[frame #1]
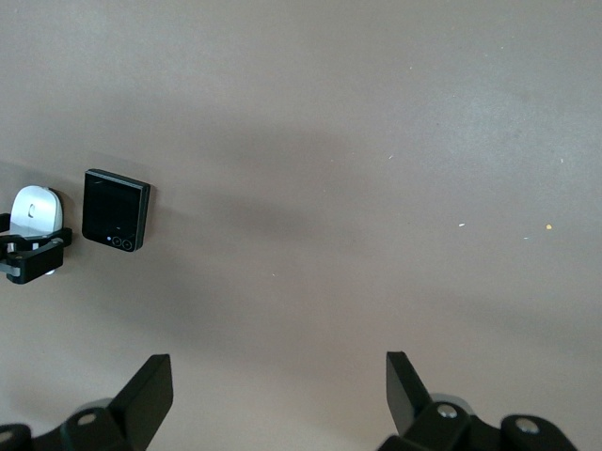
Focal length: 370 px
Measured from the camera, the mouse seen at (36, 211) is 0.43 m away.
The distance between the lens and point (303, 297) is 0.42 m.
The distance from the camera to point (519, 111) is 0.33 m.
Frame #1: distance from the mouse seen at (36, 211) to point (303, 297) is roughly 0.33 m
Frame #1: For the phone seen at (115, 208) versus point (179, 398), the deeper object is point (179, 398).
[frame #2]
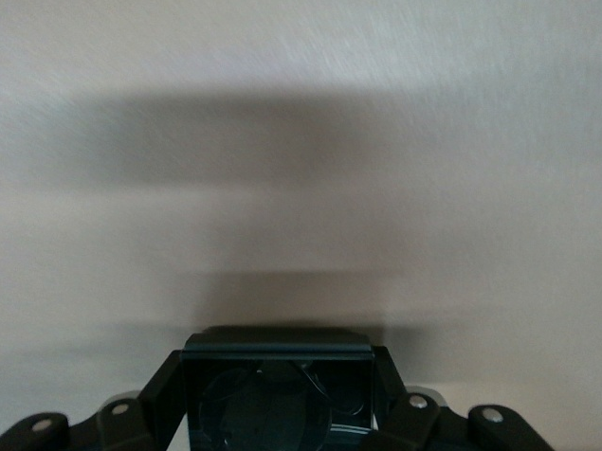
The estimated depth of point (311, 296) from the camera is 0.15 m.
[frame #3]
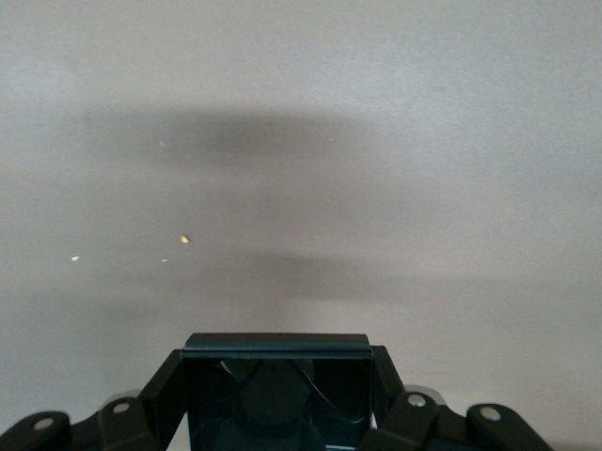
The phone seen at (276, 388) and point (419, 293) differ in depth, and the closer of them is the phone seen at (276, 388).
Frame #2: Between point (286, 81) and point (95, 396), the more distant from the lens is point (95, 396).
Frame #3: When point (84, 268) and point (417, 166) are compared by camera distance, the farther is point (84, 268).
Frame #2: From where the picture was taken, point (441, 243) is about 0.14 m away.
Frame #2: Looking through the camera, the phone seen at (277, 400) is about 0.13 m away.
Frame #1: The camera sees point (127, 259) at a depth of 0.44 m.
